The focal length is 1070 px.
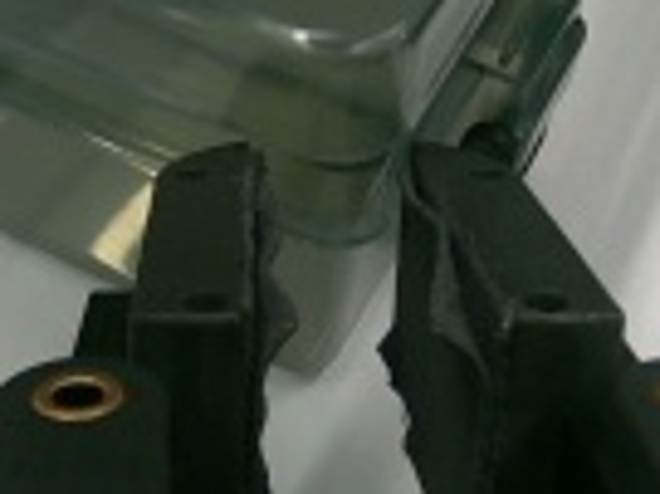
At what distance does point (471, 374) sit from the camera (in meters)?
0.082

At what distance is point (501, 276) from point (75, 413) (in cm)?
3.3

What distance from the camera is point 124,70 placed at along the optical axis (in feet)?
0.340

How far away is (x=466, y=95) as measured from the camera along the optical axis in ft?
0.371

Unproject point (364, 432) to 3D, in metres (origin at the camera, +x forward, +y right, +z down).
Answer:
(0.130, 0.004, 0.023)

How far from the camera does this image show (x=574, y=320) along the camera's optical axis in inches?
2.96

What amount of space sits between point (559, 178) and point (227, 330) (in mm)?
96

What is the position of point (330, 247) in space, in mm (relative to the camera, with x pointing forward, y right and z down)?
(105, 0, 0)

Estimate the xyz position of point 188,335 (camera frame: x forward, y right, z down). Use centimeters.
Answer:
(7.3, -1.0, 0.6)

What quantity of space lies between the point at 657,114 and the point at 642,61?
0.49 inches

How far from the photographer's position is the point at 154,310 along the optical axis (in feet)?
0.239

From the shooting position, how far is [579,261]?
82mm

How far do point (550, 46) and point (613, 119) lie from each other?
0.051 metres

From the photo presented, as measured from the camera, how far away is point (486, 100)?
0.379 feet

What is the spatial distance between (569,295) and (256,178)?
30 millimetres

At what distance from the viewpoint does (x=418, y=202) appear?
0.315ft

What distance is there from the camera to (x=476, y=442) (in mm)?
81
